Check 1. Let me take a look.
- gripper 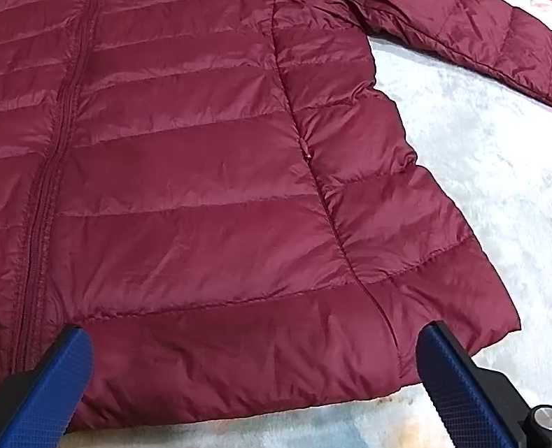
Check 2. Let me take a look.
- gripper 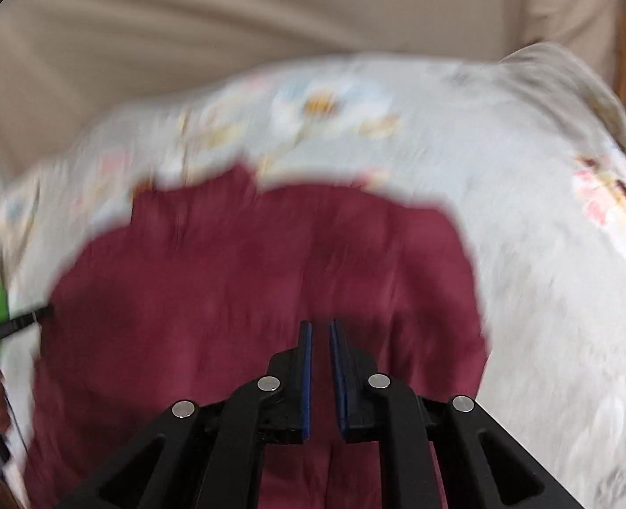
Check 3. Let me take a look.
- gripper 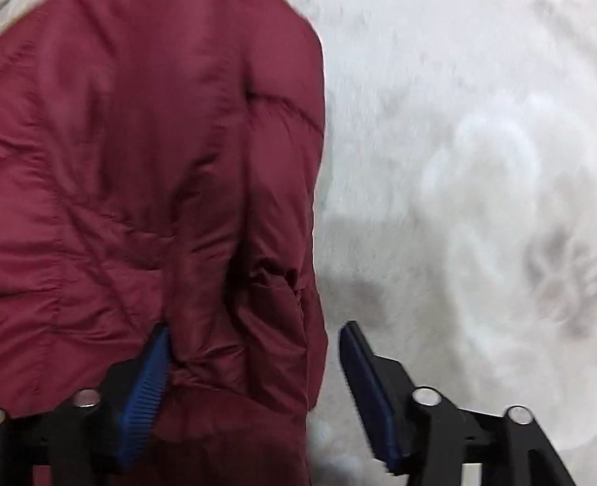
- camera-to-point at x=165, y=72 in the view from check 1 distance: 12.7 inches.
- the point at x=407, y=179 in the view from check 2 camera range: 9.7 inches.
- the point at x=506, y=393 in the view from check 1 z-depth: 3.1 inches.
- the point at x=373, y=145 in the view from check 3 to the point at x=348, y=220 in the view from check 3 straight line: 2.4 inches.
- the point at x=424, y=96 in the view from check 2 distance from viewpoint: 11.9 inches.
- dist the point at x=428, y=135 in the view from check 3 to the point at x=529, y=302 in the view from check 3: 5.1 inches.
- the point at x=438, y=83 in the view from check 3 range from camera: 8.8 inches.
